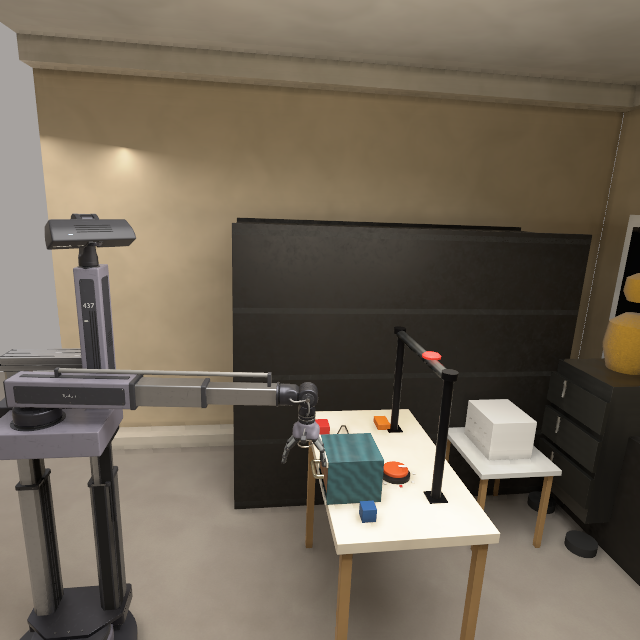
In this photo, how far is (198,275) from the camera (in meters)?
3.32

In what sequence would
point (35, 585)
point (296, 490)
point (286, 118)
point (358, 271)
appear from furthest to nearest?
point (286, 118)
point (296, 490)
point (358, 271)
point (35, 585)

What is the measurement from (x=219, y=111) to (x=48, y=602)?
111.57 inches

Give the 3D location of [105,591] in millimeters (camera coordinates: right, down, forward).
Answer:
(-875, 1107, 1885)

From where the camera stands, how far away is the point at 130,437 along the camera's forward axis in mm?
3390

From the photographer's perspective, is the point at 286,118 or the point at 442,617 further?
the point at 286,118

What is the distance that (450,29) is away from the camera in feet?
7.74

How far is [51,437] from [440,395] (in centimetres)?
206.6

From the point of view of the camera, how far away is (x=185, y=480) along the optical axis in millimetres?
3065

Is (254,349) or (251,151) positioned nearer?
(254,349)

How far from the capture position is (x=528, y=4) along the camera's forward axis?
2.04 m

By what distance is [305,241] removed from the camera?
2.45 metres

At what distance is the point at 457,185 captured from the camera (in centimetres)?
341.9

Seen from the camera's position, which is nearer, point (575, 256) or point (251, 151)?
point (575, 256)

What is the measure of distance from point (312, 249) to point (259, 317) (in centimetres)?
46.8

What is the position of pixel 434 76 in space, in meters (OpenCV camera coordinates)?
(0.754, -1.604, 3.046)

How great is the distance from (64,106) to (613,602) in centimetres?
415.0

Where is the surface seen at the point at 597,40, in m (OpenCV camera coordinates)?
(1.458, -1.469, 2.429)

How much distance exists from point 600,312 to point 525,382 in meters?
1.35

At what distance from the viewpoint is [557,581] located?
92.52 inches

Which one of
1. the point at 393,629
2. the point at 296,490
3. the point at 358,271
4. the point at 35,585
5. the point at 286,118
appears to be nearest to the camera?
the point at 35,585

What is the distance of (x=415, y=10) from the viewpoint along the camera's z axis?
84.49 inches

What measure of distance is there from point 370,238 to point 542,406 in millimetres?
1558
